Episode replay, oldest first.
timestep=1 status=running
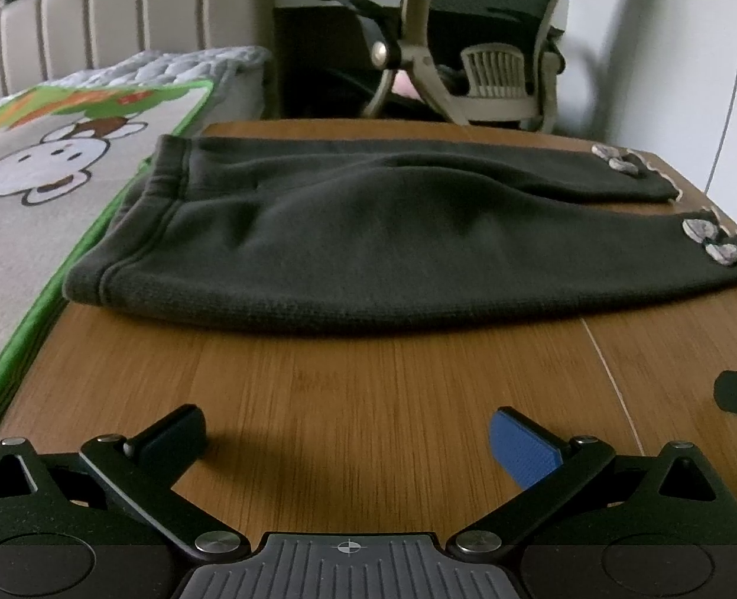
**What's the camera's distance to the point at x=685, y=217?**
28.7 centimetres

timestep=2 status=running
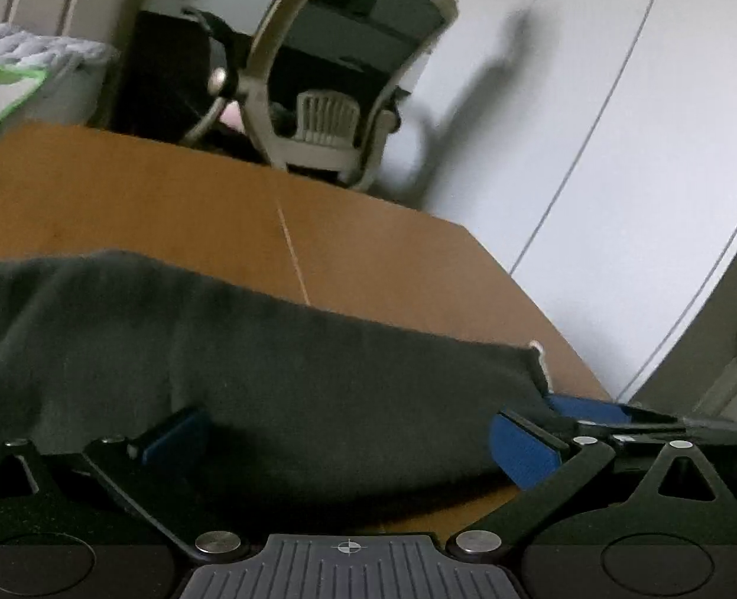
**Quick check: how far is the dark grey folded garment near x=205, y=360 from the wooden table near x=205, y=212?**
17.1 centimetres

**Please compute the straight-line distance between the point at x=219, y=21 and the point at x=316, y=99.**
27.1 centimetres

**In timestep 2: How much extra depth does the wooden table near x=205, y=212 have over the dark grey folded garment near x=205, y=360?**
13.6 centimetres

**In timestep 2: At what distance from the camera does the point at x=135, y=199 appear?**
27.9 centimetres

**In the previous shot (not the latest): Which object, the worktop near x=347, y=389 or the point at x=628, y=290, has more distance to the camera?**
The point at x=628, y=290

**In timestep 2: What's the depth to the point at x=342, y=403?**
18.5 centimetres

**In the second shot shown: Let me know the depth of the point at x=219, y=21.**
69.6 centimetres

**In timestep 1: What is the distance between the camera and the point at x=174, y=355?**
17.6 centimetres

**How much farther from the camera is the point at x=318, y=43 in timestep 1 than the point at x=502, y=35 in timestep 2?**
31.0 centimetres

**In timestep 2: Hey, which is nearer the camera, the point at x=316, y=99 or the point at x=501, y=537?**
The point at x=501, y=537

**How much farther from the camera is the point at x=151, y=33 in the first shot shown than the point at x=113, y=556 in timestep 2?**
94.1 centimetres

